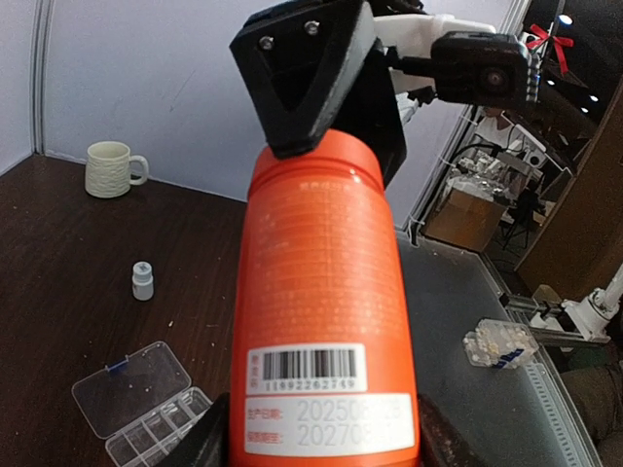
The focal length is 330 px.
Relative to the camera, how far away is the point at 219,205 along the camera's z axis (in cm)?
66.4

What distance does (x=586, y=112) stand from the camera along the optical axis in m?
2.416

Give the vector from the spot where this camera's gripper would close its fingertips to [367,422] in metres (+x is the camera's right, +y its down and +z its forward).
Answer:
(0.009, -0.015, -0.031)

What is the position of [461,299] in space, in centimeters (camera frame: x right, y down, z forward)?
(31.3, 12.3, 67.3)

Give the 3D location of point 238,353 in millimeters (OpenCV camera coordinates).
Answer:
(-21, 28, 78)

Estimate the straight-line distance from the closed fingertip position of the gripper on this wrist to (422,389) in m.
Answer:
0.410

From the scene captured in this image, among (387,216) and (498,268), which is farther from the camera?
(498,268)

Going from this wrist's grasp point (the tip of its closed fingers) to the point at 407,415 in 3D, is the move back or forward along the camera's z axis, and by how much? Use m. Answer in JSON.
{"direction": "back", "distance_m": 0.025}

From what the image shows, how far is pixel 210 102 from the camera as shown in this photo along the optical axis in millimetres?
632

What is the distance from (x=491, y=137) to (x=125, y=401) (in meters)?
0.851

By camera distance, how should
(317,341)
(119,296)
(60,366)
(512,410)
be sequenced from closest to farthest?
1. (317,341)
2. (60,366)
3. (119,296)
4. (512,410)

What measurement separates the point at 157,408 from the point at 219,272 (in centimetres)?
24.9

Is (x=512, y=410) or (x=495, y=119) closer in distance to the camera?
(x=512, y=410)

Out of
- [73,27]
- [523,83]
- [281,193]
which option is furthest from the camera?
[73,27]

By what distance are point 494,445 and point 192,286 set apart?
518 millimetres

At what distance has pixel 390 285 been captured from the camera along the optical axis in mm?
86

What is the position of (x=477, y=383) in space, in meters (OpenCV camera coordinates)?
(0.265, 0.237, 0.476)

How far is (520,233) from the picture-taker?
3295mm

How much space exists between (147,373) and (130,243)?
244 millimetres

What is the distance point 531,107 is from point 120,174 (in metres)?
0.644

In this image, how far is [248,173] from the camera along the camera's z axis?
73.2 cm

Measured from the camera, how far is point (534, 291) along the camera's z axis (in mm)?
2500

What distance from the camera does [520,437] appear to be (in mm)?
398

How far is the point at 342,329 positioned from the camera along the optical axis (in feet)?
0.236

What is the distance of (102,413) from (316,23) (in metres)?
0.389

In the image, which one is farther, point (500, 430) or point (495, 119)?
point (495, 119)

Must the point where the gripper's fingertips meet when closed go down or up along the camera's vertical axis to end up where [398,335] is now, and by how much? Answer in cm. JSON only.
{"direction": "up", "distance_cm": 3.0}
